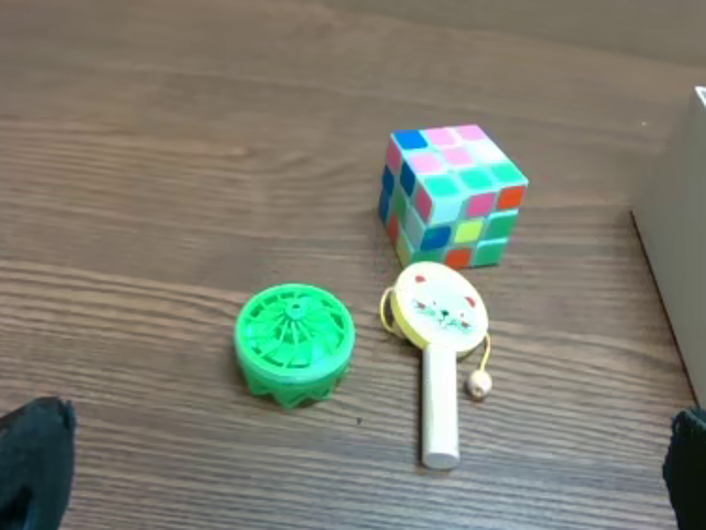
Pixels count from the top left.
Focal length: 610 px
Pushing the green round toy at column 293, row 341 over toward the pastel puzzle cube at column 451, row 196: left or right, camera view? Answer: right
If the photo were rotated 90 degrees clockwise, which would be further left: the stick at column 440, row 342 or the pastel puzzle cube at column 451, row 196? Answer: the stick
Reading the objects left to right like words in a sentence, does the green round toy at column 293, row 341 come before or after the stick at column 440, row 342? Answer: before
